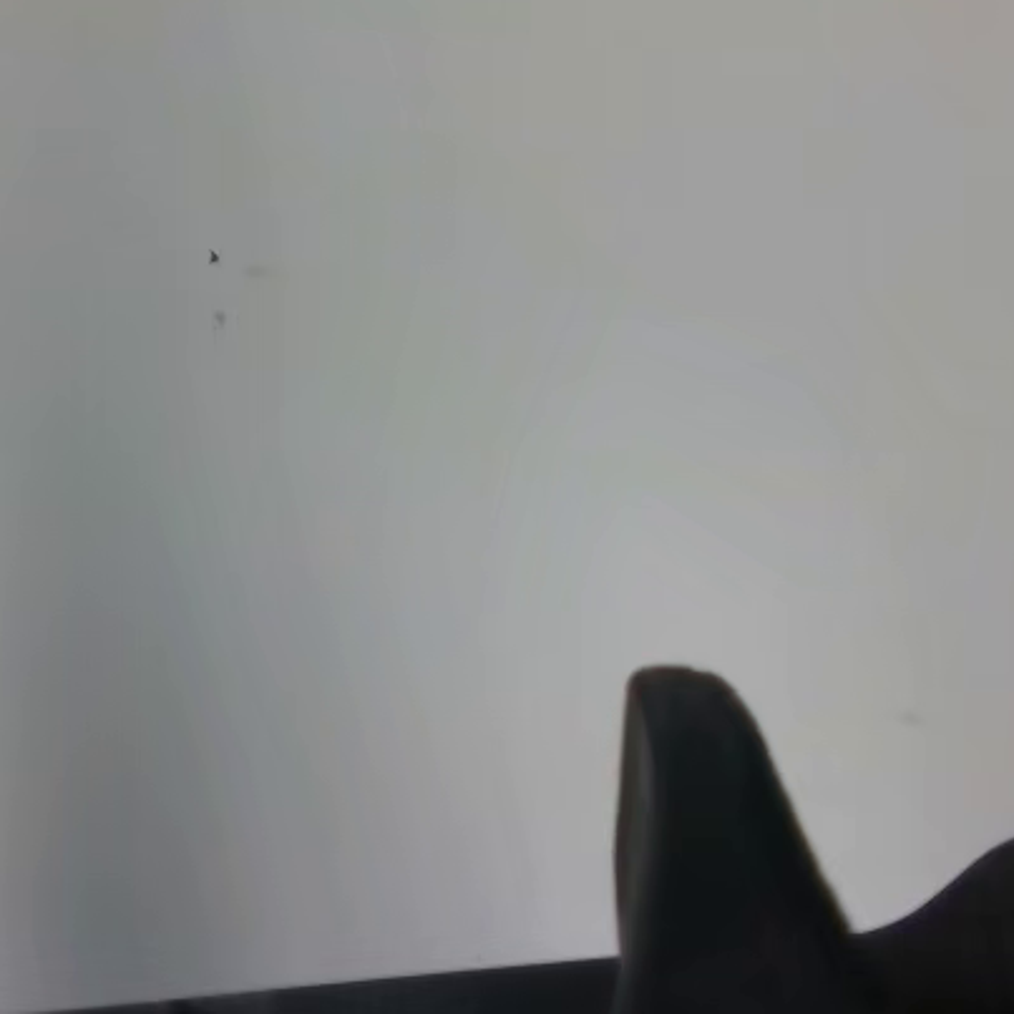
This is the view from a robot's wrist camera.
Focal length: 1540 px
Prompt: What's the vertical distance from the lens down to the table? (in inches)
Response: 19.6in.

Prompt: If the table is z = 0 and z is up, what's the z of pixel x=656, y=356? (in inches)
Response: 0.0in.

